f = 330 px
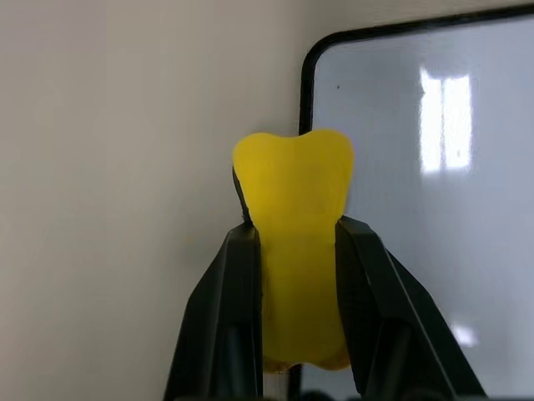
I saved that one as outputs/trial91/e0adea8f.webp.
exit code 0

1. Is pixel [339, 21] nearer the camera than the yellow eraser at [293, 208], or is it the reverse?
The yellow eraser at [293, 208].
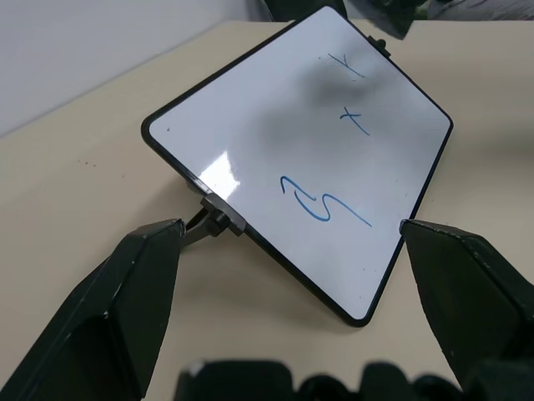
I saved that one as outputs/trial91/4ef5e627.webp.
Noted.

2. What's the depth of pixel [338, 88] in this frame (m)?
0.308 m.
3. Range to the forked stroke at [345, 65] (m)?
0.329 m.
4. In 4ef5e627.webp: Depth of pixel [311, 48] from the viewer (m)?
0.316 m.
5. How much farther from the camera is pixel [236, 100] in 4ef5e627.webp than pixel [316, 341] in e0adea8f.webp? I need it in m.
0.161 m.
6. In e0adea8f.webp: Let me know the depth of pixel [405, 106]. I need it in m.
0.109 m.
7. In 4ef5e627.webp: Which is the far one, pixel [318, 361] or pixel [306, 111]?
Pixel [306, 111].
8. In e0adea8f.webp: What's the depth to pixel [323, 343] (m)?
0.089 m.
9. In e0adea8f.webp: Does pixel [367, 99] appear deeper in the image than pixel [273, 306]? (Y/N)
Y.
